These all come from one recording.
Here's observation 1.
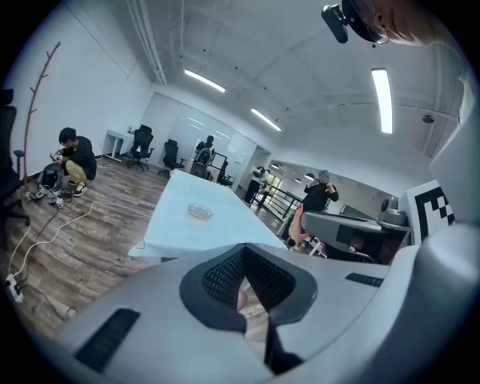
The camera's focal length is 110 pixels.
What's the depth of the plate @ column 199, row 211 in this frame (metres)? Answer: 0.62
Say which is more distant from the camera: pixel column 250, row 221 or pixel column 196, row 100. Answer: pixel column 196, row 100
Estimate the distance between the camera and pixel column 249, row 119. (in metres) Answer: 3.96
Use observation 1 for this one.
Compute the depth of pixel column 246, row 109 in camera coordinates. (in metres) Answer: 3.75
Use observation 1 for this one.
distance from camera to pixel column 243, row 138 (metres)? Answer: 4.21
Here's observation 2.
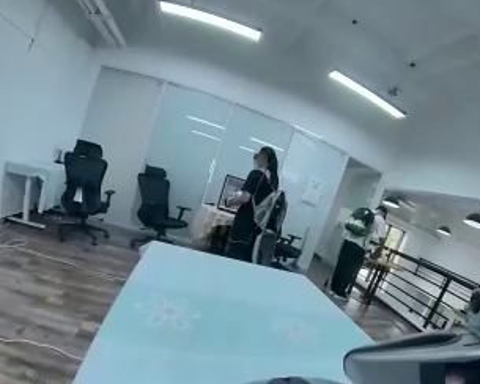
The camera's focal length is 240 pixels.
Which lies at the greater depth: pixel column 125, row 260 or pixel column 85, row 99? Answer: pixel column 85, row 99
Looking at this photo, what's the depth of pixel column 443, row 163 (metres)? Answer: 3.12
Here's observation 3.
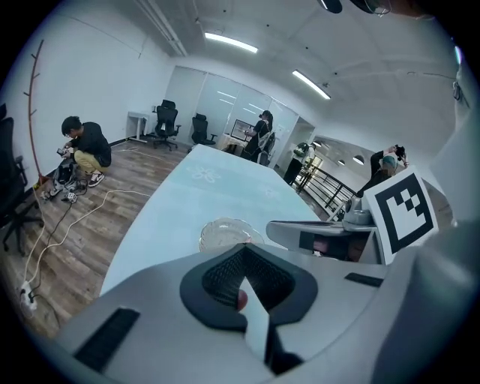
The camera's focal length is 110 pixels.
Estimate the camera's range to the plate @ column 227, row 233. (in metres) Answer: 0.27
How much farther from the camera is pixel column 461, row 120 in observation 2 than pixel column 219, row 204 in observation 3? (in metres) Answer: 2.53
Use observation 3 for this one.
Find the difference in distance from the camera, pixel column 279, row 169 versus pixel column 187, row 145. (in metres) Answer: 1.46
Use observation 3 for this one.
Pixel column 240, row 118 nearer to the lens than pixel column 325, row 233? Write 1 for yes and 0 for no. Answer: 0
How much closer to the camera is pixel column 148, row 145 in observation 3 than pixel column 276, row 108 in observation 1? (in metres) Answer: 1.26
